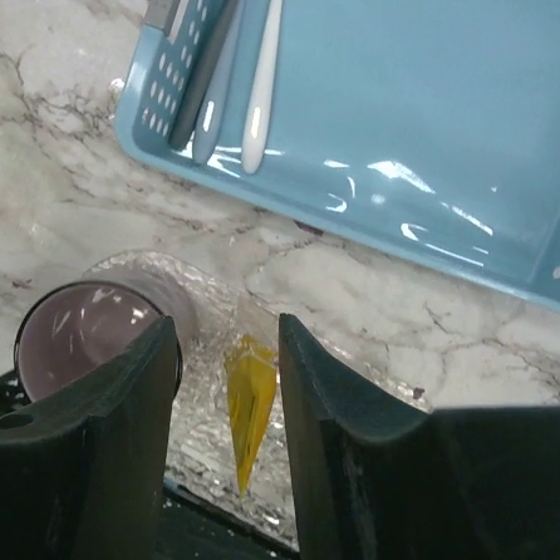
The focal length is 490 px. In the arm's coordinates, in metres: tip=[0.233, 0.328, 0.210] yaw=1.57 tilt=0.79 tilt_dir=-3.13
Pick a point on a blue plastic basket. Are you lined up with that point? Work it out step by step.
Blue plastic basket: pixel (458, 123)
Spot straight below the gripper: (243, 267)
Error right in the picture: about 0.145 m
Error up in the picture: about 0.095 m
Picture right, in the arm's axes = (cos(yaw), sin(yaw)) = (cos(1.57), sin(1.57)) = (0.001, 1.000)
Picture up, in the arm's axes = (-sin(yaw), cos(yaw)) = (-1.000, 0.001)
Move = error right * picture right + error up * picture up = 0.145 * (0.001, 1.000) + 0.095 * (-1.000, 0.001) = (-0.095, 0.145) m
New position = tip + move = (0.233, 0.328) + (-0.095, 0.145) = (0.138, 0.473) m
Distance to move = sqrt((-0.095)^2 + 0.145^2) = 0.173 m
Lined up (within 0.02 m)? 0.173 >= 0.02, so no
